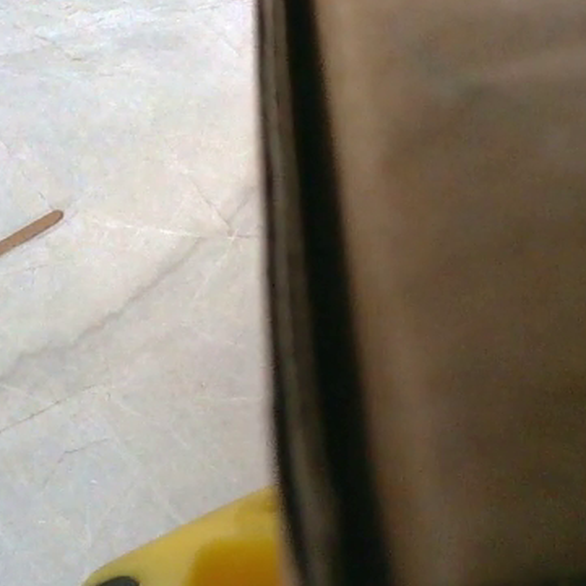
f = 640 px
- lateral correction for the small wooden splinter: Left
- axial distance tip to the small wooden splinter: 12.0 centimetres
